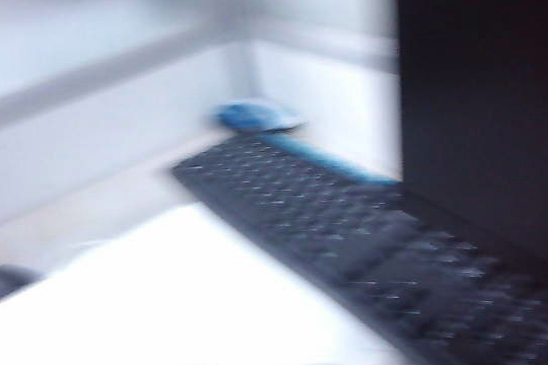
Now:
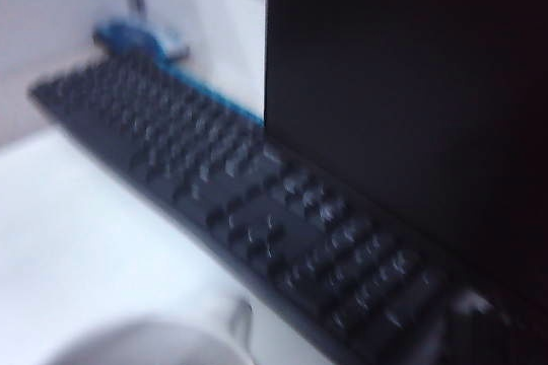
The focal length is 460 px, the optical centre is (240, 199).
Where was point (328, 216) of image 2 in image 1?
[478, 273]
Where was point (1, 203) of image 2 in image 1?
[153, 273]
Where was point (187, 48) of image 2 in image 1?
[302, 123]
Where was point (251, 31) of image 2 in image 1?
[365, 100]
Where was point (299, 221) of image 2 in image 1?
[445, 278]
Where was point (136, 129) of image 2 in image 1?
[266, 201]
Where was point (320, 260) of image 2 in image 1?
[474, 319]
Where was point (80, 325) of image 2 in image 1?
out of view
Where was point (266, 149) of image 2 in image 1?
[396, 209]
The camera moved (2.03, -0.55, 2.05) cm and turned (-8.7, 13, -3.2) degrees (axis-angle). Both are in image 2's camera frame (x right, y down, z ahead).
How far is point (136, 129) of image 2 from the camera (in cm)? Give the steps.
Match in image 1: (266, 201)
Lens distortion: small
With the camera's turn undone = (266, 201) rotated by (8.7, -13, 3.2) degrees = (162, 128)
Disparity in x = 162 - 136 = 26 px
Pixels from centre = 162 - 240 = -78 px
Depth = (focal length * move right - pixels from centre * move ahead) / disparity = (460 * 2.03 - (-78) * 2.05) / 26 = (933.8 - (-159.9)) / 26 = 1093.7 / 26 = 42.1 cm
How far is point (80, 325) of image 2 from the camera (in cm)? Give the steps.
Match in image 1: out of view, so can't triangulate
Depth by eye ~ 30.1 cm
